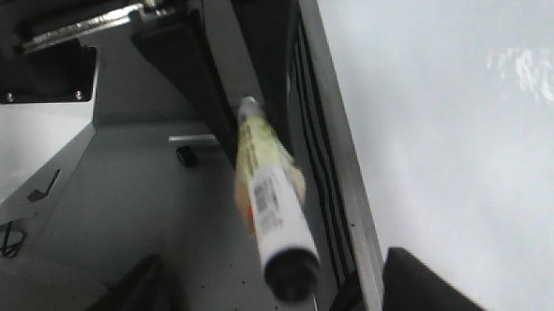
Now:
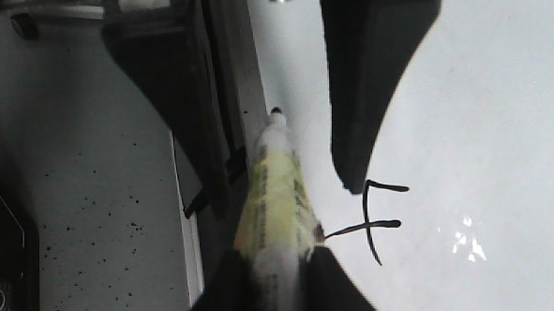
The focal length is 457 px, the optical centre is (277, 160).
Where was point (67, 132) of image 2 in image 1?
[219, 246]
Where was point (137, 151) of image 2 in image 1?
hidden
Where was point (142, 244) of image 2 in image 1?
out of view
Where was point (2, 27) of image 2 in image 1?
[170, 159]
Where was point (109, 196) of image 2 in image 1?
[256, 307]
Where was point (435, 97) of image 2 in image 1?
out of view
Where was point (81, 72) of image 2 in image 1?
[231, 190]
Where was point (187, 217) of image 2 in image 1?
out of view
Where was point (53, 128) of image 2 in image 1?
[208, 243]
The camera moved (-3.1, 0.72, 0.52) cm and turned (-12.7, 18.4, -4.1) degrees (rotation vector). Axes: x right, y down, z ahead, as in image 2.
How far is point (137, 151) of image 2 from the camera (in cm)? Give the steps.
In image 1: hidden, so can't triangulate
Depth ~ 112.5 cm
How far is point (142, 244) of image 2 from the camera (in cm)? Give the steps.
In image 1: out of view, so can't triangulate
Depth ~ 104.7 cm
